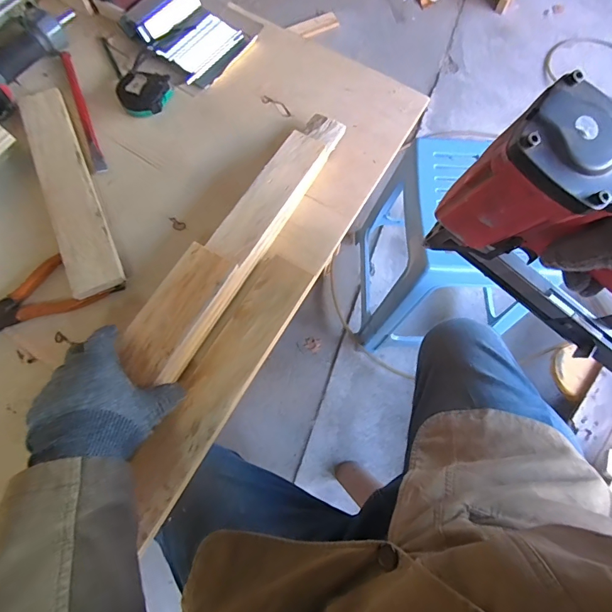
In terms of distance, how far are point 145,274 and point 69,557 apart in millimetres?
338

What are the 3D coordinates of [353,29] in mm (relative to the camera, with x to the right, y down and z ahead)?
(180, -1048, 1499)

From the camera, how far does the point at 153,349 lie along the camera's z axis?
43.2cm

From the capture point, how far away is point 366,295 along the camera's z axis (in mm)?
1084

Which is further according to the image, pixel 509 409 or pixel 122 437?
pixel 509 409

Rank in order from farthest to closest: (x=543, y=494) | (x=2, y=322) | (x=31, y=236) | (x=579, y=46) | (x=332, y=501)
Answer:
1. (x=579, y=46)
2. (x=332, y=501)
3. (x=31, y=236)
4. (x=2, y=322)
5. (x=543, y=494)

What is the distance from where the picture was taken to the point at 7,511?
0.282m

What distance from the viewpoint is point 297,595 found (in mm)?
384

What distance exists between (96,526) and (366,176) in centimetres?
52.2

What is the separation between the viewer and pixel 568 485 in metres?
0.423

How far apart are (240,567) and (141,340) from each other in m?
0.271

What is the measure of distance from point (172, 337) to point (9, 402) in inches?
8.61

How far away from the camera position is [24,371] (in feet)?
1.589

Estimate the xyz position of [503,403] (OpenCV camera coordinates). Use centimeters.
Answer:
(26.8, 13.1, 53.6)

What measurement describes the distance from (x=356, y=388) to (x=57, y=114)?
34.41 inches

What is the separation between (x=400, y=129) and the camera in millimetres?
616

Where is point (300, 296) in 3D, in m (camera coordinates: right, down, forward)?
(-0.007, -0.013, 0.511)

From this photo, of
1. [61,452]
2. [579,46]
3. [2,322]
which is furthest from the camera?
[579,46]

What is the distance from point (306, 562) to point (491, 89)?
1594mm

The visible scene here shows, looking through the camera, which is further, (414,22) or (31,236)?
(414,22)

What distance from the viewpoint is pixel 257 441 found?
101.2cm

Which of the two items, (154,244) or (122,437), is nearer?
(122,437)

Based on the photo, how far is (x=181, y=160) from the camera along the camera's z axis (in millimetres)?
588
